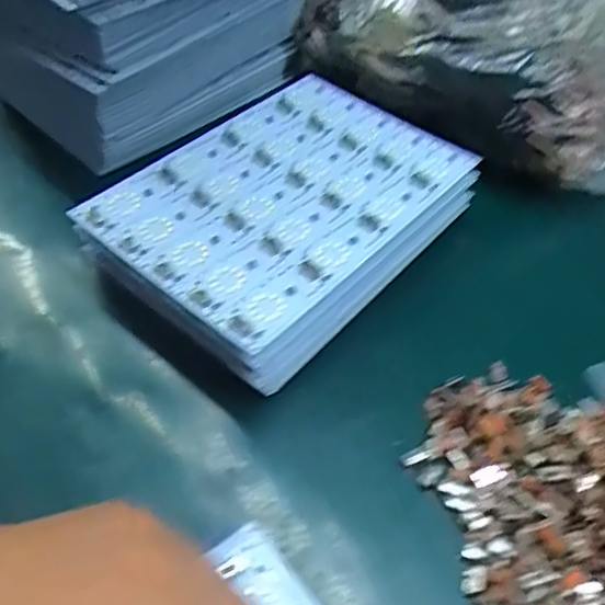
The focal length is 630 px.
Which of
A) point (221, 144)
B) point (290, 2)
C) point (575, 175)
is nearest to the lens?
point (221, 144)

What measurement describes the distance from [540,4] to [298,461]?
1.317 ft

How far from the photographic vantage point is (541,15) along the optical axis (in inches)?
19.37

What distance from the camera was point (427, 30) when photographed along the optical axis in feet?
1.646

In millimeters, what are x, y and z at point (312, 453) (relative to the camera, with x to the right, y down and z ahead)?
(6, 90, 374)

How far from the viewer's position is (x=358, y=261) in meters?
0.391

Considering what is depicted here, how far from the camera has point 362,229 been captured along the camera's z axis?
1.351ft

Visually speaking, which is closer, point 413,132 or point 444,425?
point 444,425

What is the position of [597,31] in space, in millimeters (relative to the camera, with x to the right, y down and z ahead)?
(233, -214, 497)

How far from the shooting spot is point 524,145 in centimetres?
50.1

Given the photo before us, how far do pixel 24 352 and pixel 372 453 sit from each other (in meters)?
0.217

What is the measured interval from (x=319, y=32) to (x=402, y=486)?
0.409 metres

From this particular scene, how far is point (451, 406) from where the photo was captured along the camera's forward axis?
379 millimetres

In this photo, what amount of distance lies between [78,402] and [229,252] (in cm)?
12.8

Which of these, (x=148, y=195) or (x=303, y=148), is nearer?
(x=148, y=195)

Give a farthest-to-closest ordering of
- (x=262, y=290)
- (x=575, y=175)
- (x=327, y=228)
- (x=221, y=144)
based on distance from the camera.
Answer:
(x=575, y=175) > (x=221, y=144) > (x=327, y=228) > (x=262, y=290)

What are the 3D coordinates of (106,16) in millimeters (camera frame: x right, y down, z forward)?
(-131, -191, 421)

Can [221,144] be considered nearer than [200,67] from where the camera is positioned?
Yes

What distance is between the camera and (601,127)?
0.484m

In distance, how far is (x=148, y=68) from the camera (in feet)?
1.518

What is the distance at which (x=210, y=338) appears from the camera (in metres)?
0.370

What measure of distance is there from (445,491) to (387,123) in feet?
0.932

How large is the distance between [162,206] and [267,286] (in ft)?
0.318
